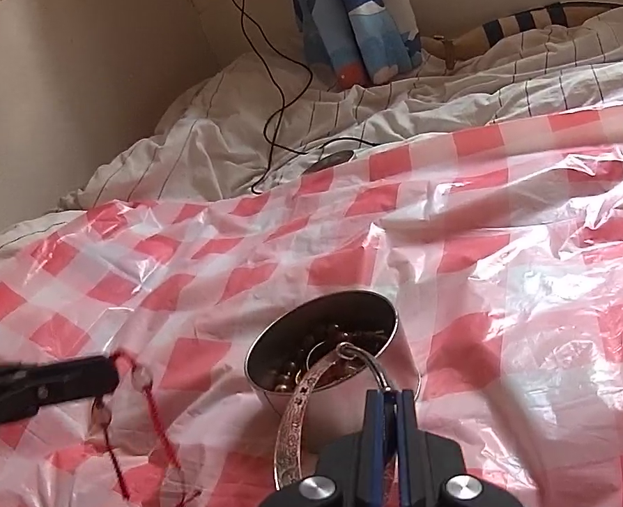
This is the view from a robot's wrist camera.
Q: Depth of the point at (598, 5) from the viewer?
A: approximately 68.5 cm
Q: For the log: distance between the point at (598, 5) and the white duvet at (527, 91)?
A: approximately 45.4 cm
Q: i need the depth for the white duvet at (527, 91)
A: approximately 56.1 cm
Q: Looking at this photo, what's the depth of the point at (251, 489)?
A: approximately 21.9 cm
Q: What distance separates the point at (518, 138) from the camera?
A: approximately 42.2 cm
